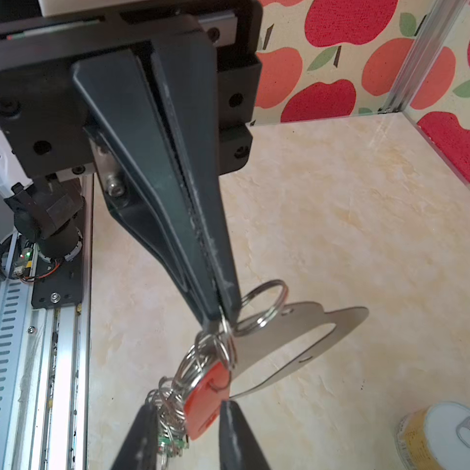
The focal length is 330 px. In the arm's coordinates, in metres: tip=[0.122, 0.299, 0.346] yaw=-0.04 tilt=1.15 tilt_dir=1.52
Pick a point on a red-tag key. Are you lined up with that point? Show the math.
Red-tag key: at (203, 393)
Spot straight below the gripper: (182, 430)
Offset right in the picture ≈ 0.007 m
Offset up in the picture ≈ 0.007 m
Picture right, in the arm's axes = (cos(yaw), sin(yaw)) = (cos(-0.04), sin(-0.04)) = (0.999, -0.040)
Picture up, in the arm's axes = (-sin(yaw), cos(yaw)) = (0.040, 0.999)
Move = offset right * picture right + offset up * picture up = 0.007 * (0.999, -0.040) + 0.007 * (0.040, 0.999) = (0.007, 0.007) m
Target = tip + move = (0.122, 0.299) + (0.007, 0.007) = (0.129, 0.306) m
Length of the move = sqrt(0.007^2 + 0.007^2) = 0.010 m
Lined up (within 0.02 m)? 0.010 < 0.02, so yes
